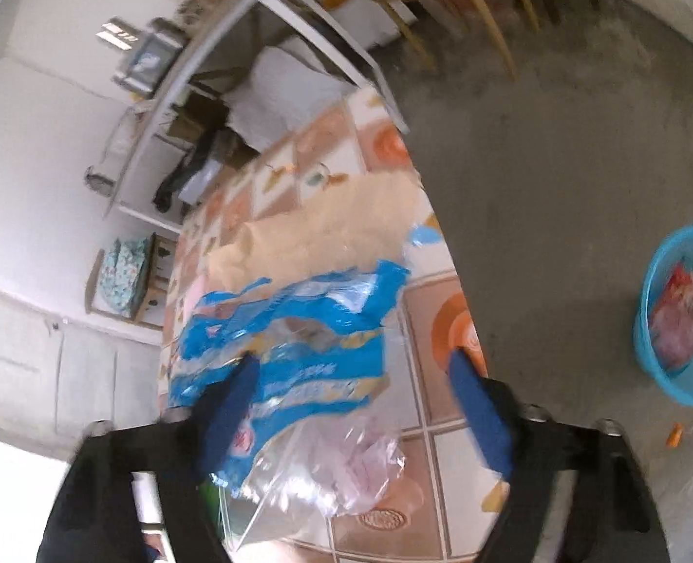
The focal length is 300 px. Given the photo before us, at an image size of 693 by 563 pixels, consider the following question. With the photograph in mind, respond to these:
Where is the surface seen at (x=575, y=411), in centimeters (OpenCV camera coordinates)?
(44.6, 25.6, 41.6)

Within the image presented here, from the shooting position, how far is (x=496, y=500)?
0.411 ft

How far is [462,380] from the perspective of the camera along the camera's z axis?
0.332 feet

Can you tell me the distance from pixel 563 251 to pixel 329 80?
4.092ft

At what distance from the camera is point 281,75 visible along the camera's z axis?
44.23 inches

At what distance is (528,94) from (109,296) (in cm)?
205.6

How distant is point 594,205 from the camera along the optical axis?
0.48 meters

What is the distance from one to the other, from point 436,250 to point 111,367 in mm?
2030

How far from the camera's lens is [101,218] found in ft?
4.49

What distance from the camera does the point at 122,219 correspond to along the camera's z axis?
1.48 m

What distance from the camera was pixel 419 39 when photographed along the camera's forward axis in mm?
1067

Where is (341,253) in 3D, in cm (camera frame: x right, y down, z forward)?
(-0.4, -2.4, 26.0)

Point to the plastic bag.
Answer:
[295, 346]

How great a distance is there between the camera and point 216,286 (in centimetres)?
38.8

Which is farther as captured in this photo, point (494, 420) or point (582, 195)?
point (582, 195)

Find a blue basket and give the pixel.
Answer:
[690, 326]

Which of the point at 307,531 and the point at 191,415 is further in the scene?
the point at 307,531

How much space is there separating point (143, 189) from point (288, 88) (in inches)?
45.59

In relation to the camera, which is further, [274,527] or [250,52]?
[250,52]
